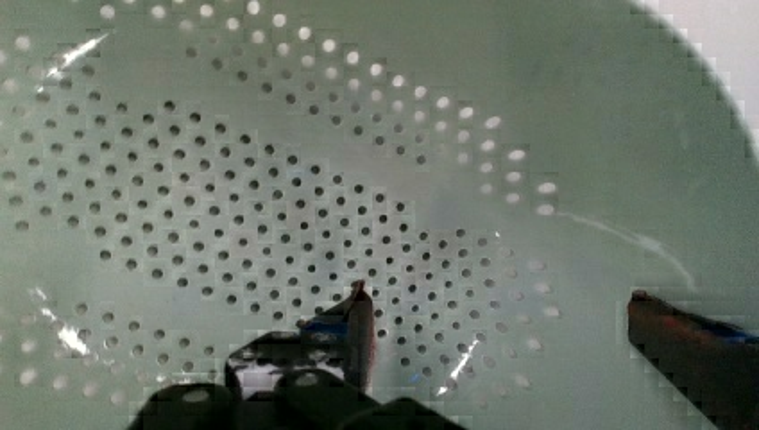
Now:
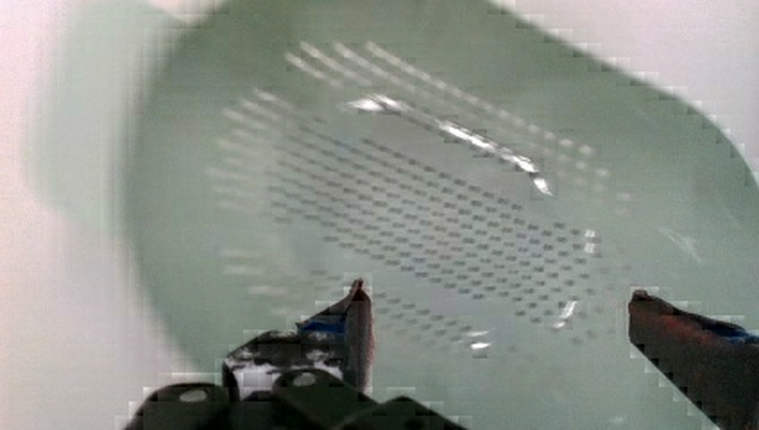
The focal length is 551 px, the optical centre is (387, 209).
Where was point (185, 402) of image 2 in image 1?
on the gripper
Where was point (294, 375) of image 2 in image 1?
on the gripper
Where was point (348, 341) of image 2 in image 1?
on the gripper
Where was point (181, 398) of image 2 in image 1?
on the gripper
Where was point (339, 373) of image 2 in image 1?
on the gripper
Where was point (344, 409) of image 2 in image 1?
on the gripper
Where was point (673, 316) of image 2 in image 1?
on the gripper
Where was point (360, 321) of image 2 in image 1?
on the gripper
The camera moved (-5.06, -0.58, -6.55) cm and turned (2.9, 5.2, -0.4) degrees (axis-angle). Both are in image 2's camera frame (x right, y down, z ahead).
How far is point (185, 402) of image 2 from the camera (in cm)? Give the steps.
Match in image 1: it moves with the camera, so can't triangulate
Estimated depth ~ 9.5 cm
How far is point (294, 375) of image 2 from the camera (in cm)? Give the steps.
Match in image 1: it moves with the camera, so can't triangulate
Estimated depth ~ 10.4 cm
